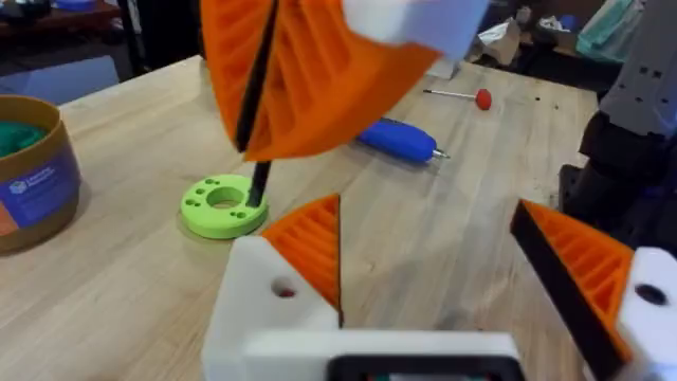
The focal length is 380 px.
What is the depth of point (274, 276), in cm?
11.0
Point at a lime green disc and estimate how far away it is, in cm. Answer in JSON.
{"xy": [217, 215], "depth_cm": 38.6}
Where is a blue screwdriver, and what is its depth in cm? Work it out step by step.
Pixel: (394, 137)
Edges: (400, 158), (411, 124)
Span in pixels = sqrt((411 - 400)**2 + (158 - 124)**2) = 36 px
Actual span ~ 4.7 cm
Depth = focal length * actual span / span in pixels = 380 * 4.7 / 36 = 49.6 cm
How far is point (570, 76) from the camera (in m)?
1.308
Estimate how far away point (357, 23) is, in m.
0.091
